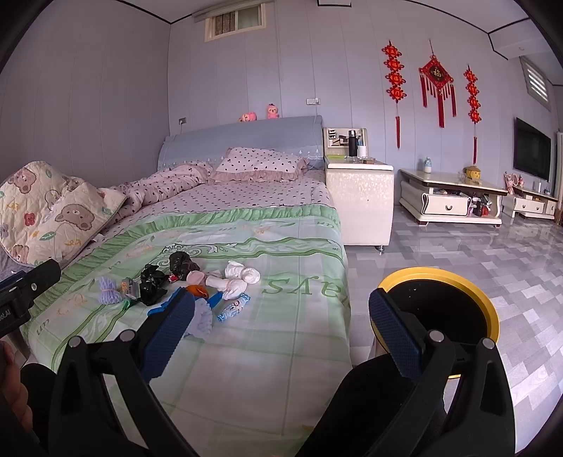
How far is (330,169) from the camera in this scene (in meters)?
1.326

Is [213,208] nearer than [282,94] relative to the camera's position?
Yes

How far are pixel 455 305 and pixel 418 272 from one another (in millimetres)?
126

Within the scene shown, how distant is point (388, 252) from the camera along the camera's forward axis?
141.7 cm

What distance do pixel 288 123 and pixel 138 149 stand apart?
5.767 feet

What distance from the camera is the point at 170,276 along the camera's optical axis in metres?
0.470

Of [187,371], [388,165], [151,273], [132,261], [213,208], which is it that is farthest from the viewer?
[388,165]

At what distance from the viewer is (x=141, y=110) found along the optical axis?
6.253ft

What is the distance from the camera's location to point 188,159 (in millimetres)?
2219

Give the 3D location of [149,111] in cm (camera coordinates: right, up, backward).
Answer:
(-167.1, 146.1, -203.4)

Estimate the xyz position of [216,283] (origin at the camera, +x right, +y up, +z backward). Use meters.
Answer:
(-0.138, -0.115, -0.427)

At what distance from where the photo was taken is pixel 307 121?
82.04 inches

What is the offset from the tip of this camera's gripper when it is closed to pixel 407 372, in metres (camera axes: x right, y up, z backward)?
(0.049, -0.021, 0.069)

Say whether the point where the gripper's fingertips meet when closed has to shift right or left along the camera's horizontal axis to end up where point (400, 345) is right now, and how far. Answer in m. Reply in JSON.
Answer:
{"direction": "right", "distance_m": 0.048}

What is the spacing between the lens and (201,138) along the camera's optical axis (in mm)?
2254

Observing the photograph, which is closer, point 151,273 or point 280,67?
point 151,273

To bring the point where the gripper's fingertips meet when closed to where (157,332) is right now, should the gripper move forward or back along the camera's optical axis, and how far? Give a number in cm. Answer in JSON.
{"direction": "back", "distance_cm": 6.2}

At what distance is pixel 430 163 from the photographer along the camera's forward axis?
1950 millimetres

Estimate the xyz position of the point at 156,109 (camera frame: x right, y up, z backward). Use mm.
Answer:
(-1643, 1553, -2161)

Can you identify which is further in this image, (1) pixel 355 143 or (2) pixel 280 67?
(2) pixel 280 67

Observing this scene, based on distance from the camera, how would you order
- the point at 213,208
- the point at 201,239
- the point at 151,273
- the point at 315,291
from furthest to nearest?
the point at 213,208
the point at 201,239
the point at 151,273
the point at 315,291

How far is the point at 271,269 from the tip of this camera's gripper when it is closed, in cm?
38.0

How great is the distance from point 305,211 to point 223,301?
0.538 m

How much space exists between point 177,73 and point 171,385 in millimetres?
3351

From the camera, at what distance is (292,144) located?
2.035m

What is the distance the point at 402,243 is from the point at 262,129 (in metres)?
1.750

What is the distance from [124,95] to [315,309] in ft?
8.859
